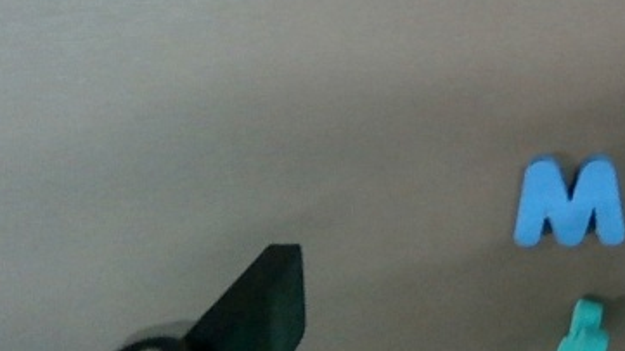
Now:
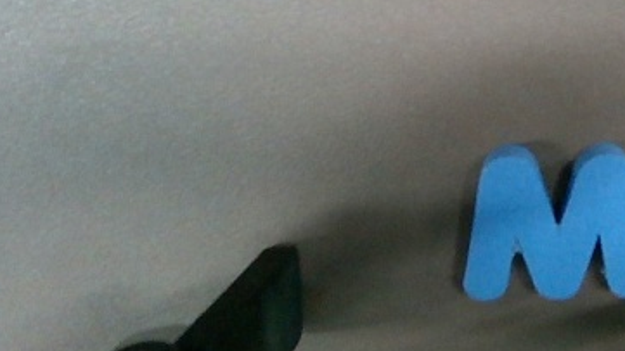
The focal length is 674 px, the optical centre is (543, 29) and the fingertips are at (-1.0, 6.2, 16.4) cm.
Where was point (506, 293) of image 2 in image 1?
[539, 241]
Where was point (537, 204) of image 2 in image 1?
[558, 188]
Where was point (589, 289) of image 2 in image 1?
[587, 241]
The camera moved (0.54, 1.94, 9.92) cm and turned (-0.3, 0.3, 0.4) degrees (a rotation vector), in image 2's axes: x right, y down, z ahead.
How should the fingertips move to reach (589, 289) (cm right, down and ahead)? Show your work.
In image 1: (587, 241)
Lens distortion: small
With the camera's turn undone = (587, 241) rotated by (0.3, -0.3, -0.4) degrees = (585, 237)
Disparity in y = 237 - 289 = -52 px
Pixels from centre = 237 - 29 = 208 px
Depth = (focal length * move down - pixels from centre * move ahead) / disparity = (674 * 1.94 - 208 * 9.92) / (-52) = (1307.56 - 2063.36) / (-52) = -755.8 / (-52) = 14.5 cm
Right of the camera = (x - centre x) * depth / focal length = (589 - 543) * 14.5 / 674 = 1.0 cm
Down from the camera = (y - centre y) * depth / focal length = (289 - 29) * 14.5 / 674 = 5.6 cm
Offset = (right, down, depth) - fingertips = (1.0, 5.6, 14.5) - (-1.0, 6.2, 16.4) = (2.0, -0.6, -1.9) cm
Between the fingers? maybe
